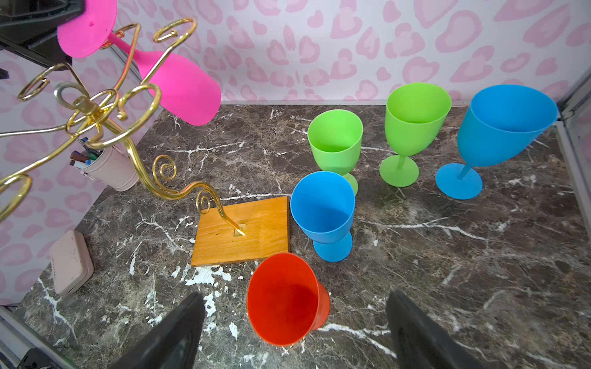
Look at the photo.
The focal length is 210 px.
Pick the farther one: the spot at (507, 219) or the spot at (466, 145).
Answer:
It's the spot at (507, 219).
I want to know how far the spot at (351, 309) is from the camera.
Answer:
343mm from the camera.
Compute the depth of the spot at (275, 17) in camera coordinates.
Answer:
Maybe 484mm.
